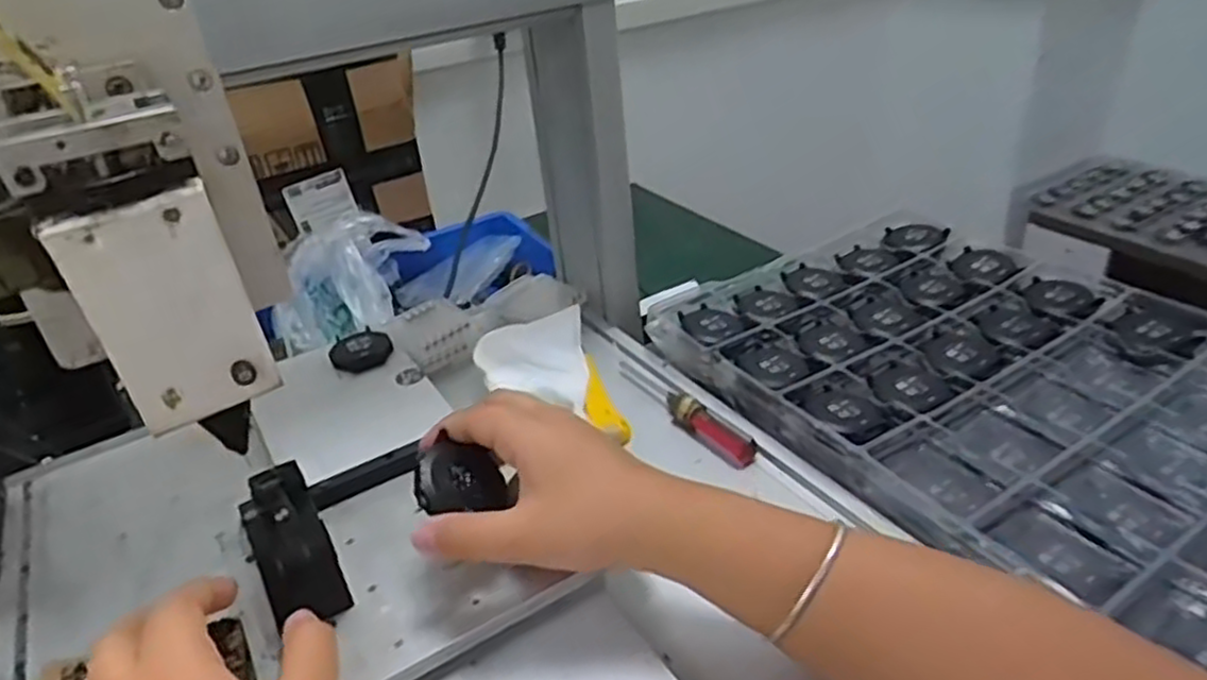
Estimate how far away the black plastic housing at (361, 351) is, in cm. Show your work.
Edges: (331, 363), (391, 340)
Real size parallel to the image plane ≈ 5.1 cm
Size in the image = sqrt((391 - 331)^2 + (363 - 340)^2) = 64 px
Focal length ≈ 770 px
Depth = focal length * real size / size in the image = 770 * 5.1 / 64 = 61.4 cm
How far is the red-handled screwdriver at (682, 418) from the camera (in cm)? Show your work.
Edges: (619, 363), (753, 462)
Real size parallel to the image plane ≈ 11.6 cm
Size in the image = sqrt((753 - 619)^2 + (462 - 363)^2) = 167 px
Depth = focal length * real size / size in the image = 770 * 11.6 / 167 = 53.5 cm
